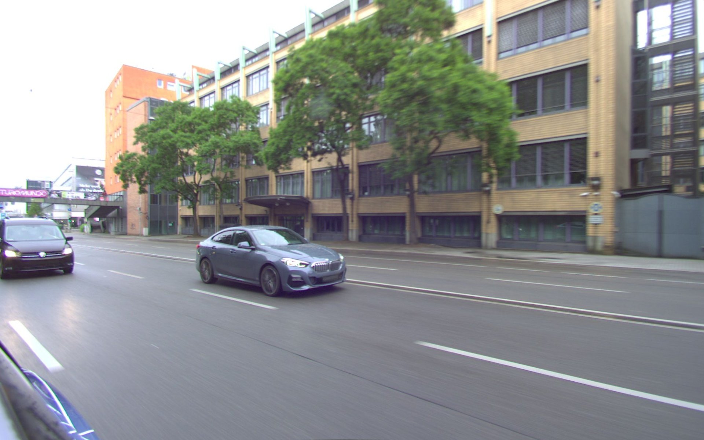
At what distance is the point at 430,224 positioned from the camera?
2806 centimetres

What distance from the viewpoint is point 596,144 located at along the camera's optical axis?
787 inches

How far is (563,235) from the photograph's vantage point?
2201 cm

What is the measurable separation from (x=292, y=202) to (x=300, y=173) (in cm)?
389

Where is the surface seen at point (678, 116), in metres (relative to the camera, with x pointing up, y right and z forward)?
(7.31, 24.54, 27.01)

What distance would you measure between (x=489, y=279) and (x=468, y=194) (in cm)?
1617

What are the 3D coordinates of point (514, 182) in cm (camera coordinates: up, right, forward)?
(224, 1057, 2307)

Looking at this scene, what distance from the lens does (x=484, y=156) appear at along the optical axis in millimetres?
21008

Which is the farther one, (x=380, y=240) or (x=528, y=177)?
(x=380, y=240)

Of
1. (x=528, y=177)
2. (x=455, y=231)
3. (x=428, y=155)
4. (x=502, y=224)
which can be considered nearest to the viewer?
(x=428, y=155)

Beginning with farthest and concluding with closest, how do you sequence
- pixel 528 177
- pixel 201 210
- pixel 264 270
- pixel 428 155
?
pixel 201 210
pixel 528 177
pixel 428 155
pixel 264 270

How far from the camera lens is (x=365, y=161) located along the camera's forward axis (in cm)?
3096

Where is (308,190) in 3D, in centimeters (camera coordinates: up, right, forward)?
(271, -367, 3549)

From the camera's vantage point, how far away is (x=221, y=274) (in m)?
8.67

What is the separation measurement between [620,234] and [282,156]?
20778 mm

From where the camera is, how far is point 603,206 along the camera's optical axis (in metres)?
19.6

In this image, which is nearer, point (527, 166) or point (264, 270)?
point (264, 270)

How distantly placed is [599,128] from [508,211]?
6410 mm

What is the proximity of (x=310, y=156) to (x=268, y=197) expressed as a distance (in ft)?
21.6

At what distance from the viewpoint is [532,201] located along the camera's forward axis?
2211cm

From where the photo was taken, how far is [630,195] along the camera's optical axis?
22.8m

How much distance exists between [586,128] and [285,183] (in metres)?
27.1

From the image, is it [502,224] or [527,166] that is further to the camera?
[502,224]
